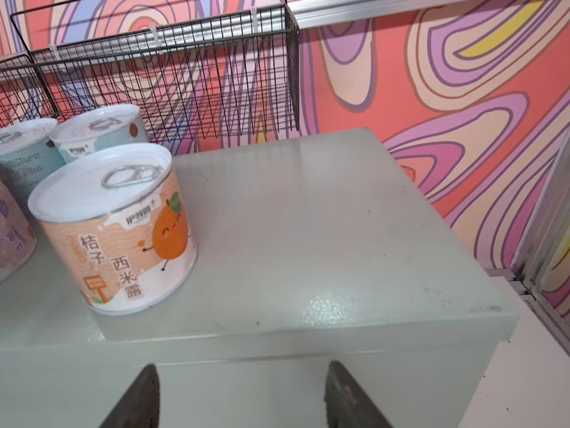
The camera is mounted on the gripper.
### What's the straight distance from the grey worktop near (315, 224) over to point (29, 161)? (Unit: centimetres)
22.9 cm

### From where this photo was taken, how far away is the grey worktop near (315, 224)? (Unit: centimetres)
20.8 cm

### How far apart, point to point, are point (254, 84) and point (123, 210)? (Unit: centimetres)
38.4 cm

### please estimate depth for point (441, 186)
(Unit: centimetres)
57.2 cm

### What's the front-to-back distance from point (369, 227) to point (254, 84), relative to the camera? (Unit: centimetres)
26.4 cm

### Point (20, 376) or point (189, 118): which one is farther away from the camera?
Point (189, 118)

